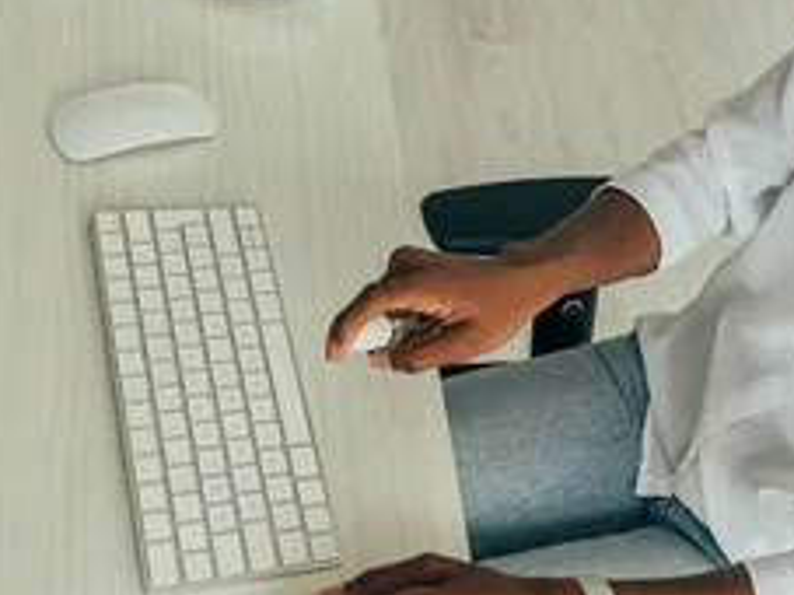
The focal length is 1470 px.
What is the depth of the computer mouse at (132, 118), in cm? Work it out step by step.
Edge pixels: (50, 137), (210, 105)
True span ≈ 11.2 cm
Span in pixels = √((210 − 50)² + (137 − 105)²) = 163 px
Depth = focal length × true span / span in pixels = 1470 × 11.2 / 163 = 101.0 cm
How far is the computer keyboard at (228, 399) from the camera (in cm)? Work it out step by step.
Edge pixels: (185, 208), (243, 586)
True span ≈ 23.1 cm
Span in pixels = √((243 − 185)² + (586 − 208)²) = 382 px
Depth = focal length × true span / span in pixels = 1470 × 23.1 / 382 = 88.9 cm
